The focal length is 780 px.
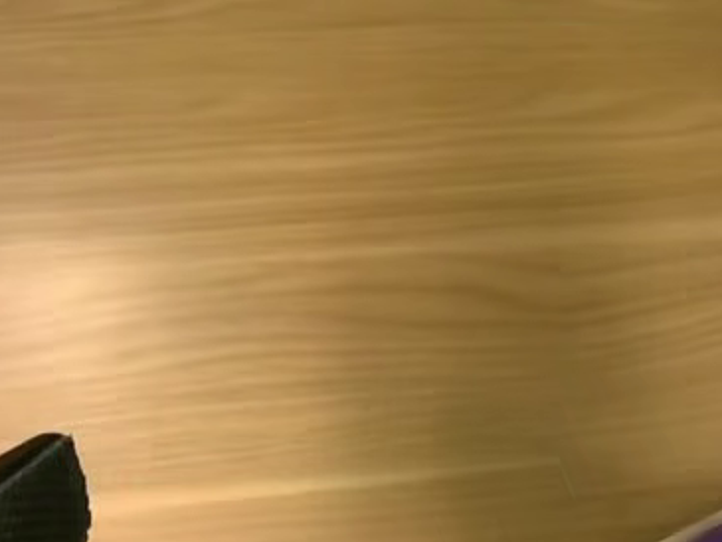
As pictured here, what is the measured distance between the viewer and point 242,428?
0.355 meters

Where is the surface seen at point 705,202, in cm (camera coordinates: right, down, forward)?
(19.3, -3.8, 41.5)

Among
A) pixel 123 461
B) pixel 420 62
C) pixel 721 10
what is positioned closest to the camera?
pixel 123 461

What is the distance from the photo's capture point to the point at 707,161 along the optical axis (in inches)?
16.66

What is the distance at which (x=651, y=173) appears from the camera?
1.369 feet

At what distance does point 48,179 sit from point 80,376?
9.8 cm

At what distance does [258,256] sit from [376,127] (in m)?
0.094

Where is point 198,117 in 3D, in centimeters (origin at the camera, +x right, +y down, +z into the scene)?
(-8.2, -7.9, 40.1)

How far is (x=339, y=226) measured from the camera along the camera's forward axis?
38.9 centimetres

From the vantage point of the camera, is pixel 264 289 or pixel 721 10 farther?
pixel 721 10

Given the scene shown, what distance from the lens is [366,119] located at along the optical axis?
410 mm

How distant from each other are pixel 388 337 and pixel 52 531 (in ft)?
0.973

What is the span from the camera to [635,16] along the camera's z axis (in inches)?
17.79

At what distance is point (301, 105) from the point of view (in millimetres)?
409

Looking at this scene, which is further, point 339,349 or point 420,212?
point 420,212

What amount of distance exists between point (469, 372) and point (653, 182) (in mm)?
153

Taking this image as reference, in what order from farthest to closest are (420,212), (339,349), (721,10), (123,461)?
(721,10) → (420,212) → (339,349) → (123,461)

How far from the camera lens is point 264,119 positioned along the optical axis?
15.90 inches

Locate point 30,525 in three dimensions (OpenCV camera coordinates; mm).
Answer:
(-30, 23, 77)

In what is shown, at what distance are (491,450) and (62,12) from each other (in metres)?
0.312

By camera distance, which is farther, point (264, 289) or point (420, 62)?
point (420, 62)

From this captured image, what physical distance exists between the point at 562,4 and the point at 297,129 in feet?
0.599

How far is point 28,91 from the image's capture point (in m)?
0.396
